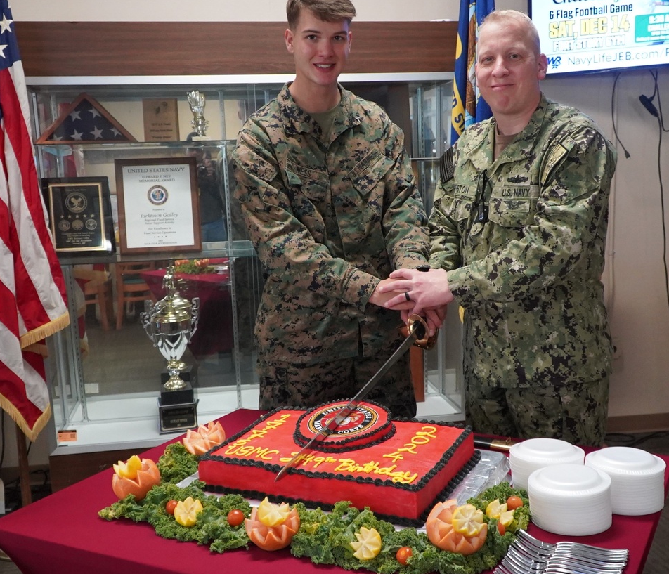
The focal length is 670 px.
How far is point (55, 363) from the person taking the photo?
2.69 meters

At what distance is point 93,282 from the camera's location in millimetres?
2723

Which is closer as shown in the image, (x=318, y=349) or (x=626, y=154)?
(x=318, y=349)

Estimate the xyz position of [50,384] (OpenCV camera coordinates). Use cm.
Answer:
(-111, 38, 262)

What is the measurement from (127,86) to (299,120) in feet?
3.08

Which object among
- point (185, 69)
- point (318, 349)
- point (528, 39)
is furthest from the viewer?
point (185, 69)

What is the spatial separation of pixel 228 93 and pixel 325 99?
0.83 metres

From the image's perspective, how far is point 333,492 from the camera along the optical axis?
113cm

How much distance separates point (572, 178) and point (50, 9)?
2.31m

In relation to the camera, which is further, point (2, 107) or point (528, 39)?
point (2, 107)

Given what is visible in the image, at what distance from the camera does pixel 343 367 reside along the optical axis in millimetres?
2051

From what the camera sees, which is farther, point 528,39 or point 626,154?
point 626,154

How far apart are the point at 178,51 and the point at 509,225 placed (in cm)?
148

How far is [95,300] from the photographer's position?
2746 millimetres

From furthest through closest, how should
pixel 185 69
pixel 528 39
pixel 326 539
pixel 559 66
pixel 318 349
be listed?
pixel 559 66, pixel 185 69, pixel 318 349, pixel 528 39, pixel 326 539

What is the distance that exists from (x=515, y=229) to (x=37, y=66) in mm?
1824

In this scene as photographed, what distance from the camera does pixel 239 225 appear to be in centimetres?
274

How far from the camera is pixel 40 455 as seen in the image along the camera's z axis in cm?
311

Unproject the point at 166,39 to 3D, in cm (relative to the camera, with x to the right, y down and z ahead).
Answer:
(-61, -90, 246)

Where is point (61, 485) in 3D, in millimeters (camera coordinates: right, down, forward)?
(-1074, 782, 2646)

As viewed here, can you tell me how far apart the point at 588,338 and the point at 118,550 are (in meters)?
1.17

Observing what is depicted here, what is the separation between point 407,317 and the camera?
1.78 metres

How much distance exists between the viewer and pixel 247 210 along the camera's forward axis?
1.88 meters
